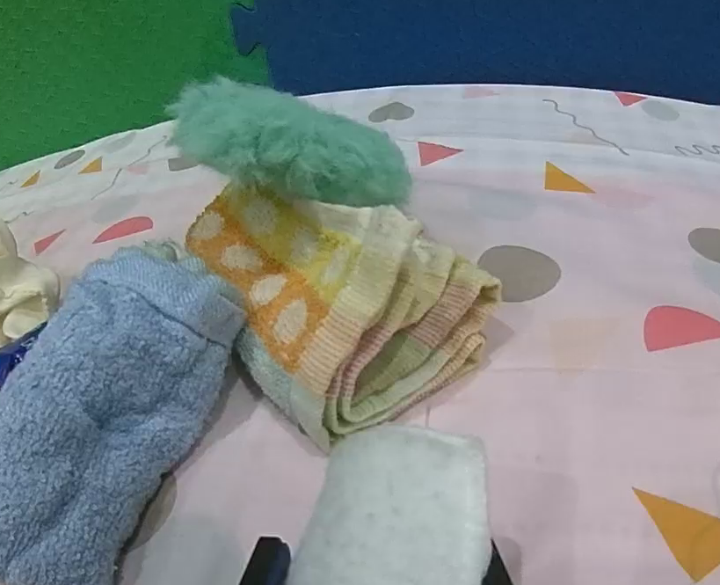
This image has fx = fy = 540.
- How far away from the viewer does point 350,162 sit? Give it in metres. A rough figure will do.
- Approx. 0.17 m.
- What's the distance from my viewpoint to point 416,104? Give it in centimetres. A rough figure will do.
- Approx. 37 cm.
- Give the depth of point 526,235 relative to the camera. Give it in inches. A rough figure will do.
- Approx. 9 in.
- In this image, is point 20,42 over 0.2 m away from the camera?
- Yes.
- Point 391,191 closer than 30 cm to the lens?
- Yes.
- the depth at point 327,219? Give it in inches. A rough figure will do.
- Approx. 7 in.
